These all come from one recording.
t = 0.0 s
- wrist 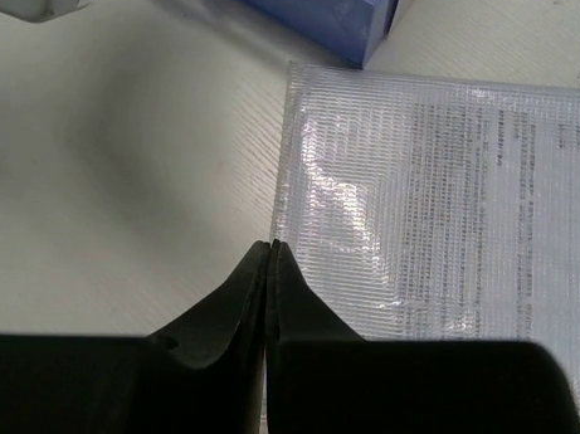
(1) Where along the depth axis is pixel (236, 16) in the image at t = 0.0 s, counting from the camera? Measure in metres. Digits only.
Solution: 0.342
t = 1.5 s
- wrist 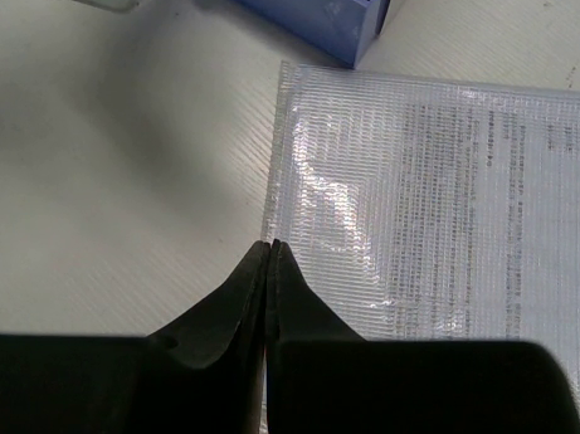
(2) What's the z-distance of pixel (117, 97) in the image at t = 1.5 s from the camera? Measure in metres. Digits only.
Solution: 0.334
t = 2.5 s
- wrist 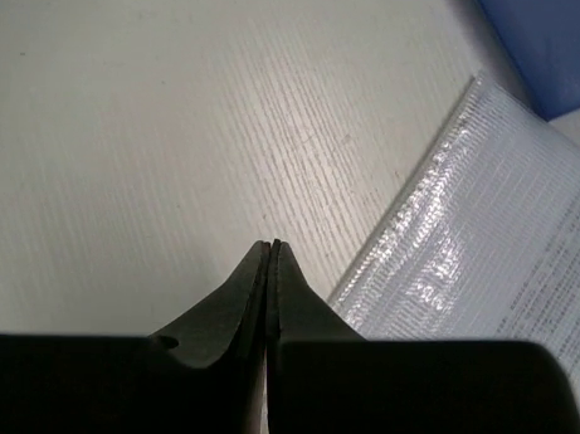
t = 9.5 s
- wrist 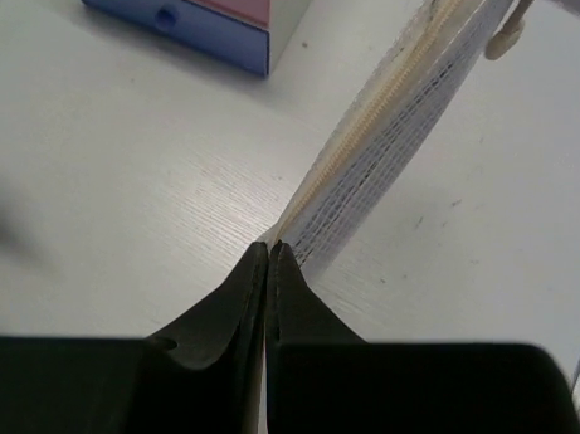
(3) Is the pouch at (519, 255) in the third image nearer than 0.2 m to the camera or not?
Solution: Nope.
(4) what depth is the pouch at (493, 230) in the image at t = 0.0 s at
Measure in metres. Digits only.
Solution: 0.304
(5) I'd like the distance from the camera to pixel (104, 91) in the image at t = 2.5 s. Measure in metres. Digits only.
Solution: 0.251
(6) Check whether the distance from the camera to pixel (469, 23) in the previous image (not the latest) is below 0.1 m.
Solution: Nope.
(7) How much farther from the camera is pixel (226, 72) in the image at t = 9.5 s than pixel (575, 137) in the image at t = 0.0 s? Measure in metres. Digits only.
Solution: 0.209
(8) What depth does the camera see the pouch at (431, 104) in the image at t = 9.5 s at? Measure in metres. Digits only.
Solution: 0.151
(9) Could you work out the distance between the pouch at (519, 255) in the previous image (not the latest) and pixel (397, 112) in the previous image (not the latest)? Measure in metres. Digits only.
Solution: 0.102
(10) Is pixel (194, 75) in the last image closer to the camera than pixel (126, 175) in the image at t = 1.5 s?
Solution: Nope.
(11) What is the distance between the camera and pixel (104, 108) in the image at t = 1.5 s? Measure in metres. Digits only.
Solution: 0.333
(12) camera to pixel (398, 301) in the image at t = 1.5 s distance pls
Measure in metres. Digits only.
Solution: 0.302
